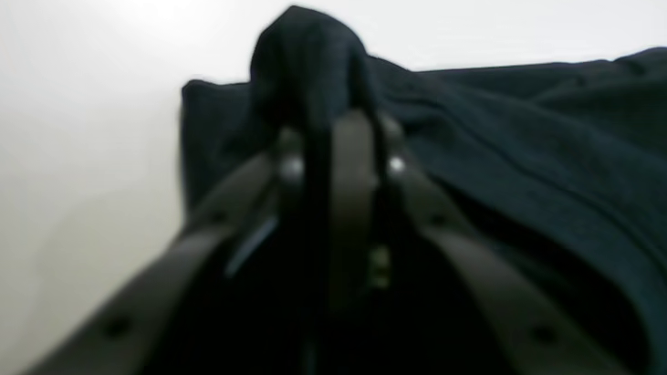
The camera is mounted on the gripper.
Input: Quick sanity check: the point at x=217, y=6 more than 300 mm out from the camera? Write 1 for yes and 0 for no.
Output: 0
Input: Guess how far the point at x=453, y=42 is from the lens. [mm]
Output: Approx. 191 mm
Input: Camera-to-point at x=29, y=224 range, in mm?
Output: Approx. 130 mm
Input: Compute the depth of the point at x=125, y=165 in camera coordinates. [mm]
Output: Approx. 140 mm
Input: Is the gap between the camera and the point at x=398, y=60 smaller than 100 mm? Write 1 for yes and 0 for no.
Output: 0
Input: how far away is the point at x=128, y=254 from the camera in this shot
[mm]
Output: Approx. 137 mm
Input: How far from the camera would you say the point at x=501, y=0 is, in mm?
Output: Approx. 203 mm
